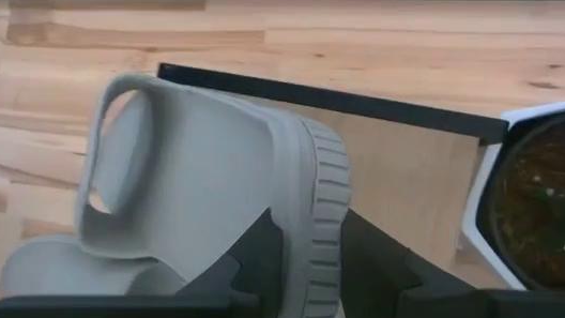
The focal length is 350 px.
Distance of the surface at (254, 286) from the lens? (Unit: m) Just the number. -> 0.061
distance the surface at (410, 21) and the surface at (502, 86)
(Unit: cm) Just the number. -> 11.2
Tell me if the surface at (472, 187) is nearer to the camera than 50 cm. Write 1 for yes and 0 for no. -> 1
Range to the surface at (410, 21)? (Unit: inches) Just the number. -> 14.4
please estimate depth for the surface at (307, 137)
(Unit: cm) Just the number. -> 10.3
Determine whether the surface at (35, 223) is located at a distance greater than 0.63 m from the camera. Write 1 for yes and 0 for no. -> 0
